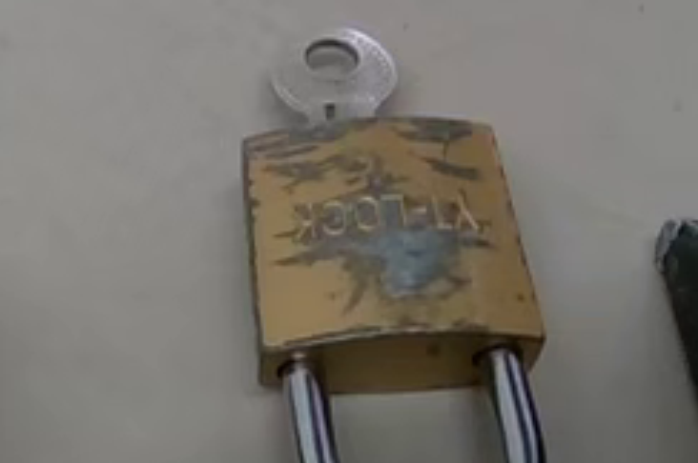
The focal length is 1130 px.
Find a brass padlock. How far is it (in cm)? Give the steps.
Pixel: (384, 244)
Edge pixels: (255, 315), (532, 289)
Size in the image = √((532 − 255)² + (315 − 289)²) = 278 px
Real size ≈ 2.3 cm
Distance = focal length × real size ÷ size in the image = 1130 × 2.3 ÷ 278 = 9.3 cm
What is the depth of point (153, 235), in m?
0.108
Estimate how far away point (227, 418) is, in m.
0.097
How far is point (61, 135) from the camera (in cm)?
11.5
